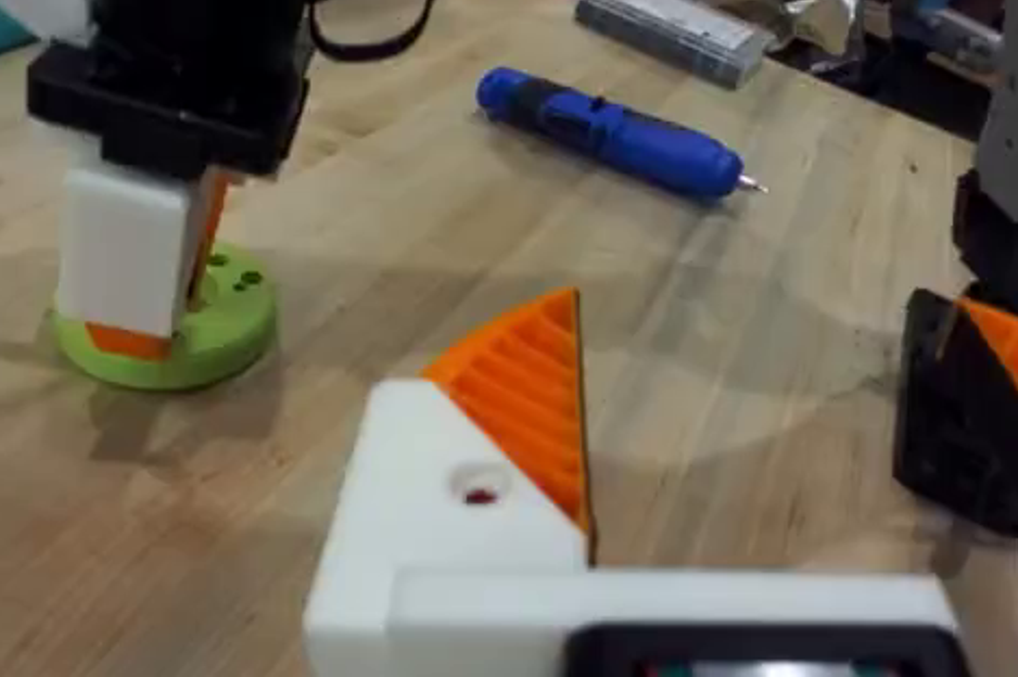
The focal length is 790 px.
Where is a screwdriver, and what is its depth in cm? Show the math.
Pixel: (611, 133)
Opposite edges: (479, 88), (759, 188)
Apparent span = sqrt((759 - 479)^2 + (188 - 88)^2) = 297 px
True span ≈ 22.8 cm
Distance from the camera = focal length * true span / apparent span = 790 * 22.8 / 297 = 60.6 cm
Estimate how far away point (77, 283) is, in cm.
25.0
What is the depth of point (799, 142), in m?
0.737
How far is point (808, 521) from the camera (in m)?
0.373
